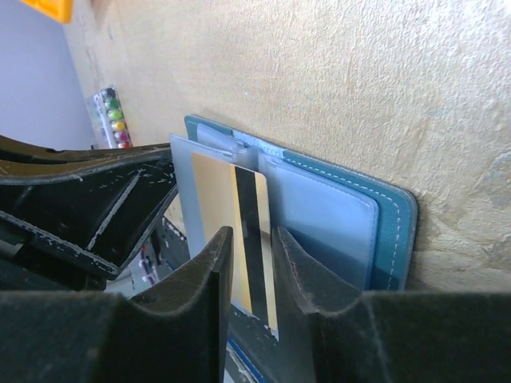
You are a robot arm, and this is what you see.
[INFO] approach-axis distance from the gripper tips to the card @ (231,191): 0.018 m
